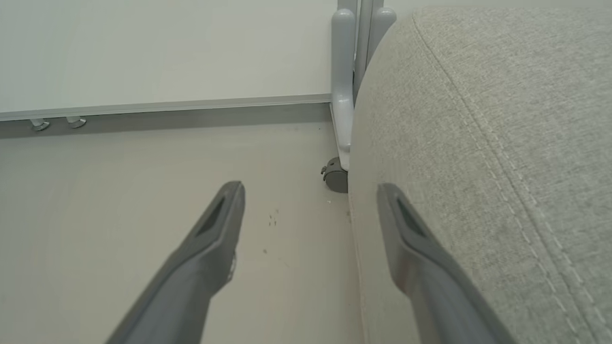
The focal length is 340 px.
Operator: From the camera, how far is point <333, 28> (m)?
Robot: 0.555m
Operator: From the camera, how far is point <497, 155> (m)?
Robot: 0.155m
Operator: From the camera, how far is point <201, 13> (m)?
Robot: 0.535m
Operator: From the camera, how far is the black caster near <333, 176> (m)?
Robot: 0.552m
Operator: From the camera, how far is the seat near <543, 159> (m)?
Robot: 0.142m
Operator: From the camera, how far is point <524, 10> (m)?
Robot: 0.222m
